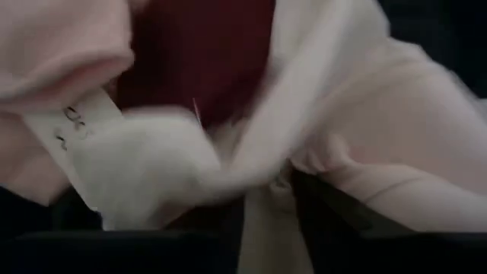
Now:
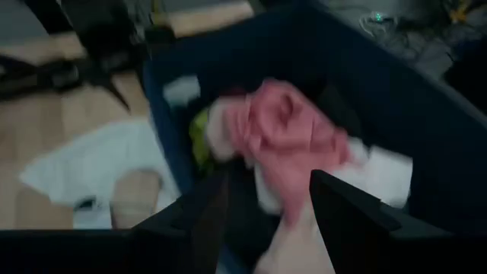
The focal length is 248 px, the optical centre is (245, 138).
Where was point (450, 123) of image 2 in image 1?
out of view
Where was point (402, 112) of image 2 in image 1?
out of view
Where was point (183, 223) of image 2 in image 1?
on the gripper
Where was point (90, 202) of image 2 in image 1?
out of view
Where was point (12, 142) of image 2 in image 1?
out of view
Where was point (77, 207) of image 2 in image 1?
out of view
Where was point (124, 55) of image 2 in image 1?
out of view
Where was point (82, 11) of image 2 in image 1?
out of view
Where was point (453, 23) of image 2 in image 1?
out of view
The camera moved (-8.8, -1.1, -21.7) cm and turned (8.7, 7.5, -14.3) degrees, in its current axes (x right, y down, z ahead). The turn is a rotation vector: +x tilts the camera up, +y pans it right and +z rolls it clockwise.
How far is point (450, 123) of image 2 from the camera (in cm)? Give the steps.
In image 1: out of view, so can't triangulate
Estimated depth ≈ 28.5 cm
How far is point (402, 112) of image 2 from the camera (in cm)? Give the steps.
In image 1: out of view, so can't triangulate
Estimated depth ≈ 32.3 cm
